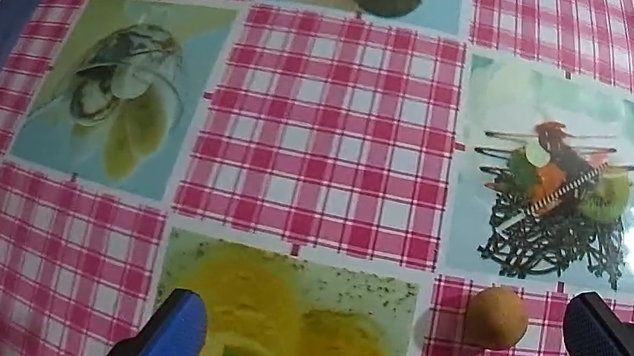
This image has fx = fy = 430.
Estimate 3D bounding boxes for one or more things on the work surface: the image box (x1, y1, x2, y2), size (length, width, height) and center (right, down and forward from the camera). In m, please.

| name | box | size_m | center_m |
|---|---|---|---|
| small round brown fruit | [464, 286, 528, 350] | [0.026, 0.022, 0.022] | [0.071, 0.060, 0.162] |

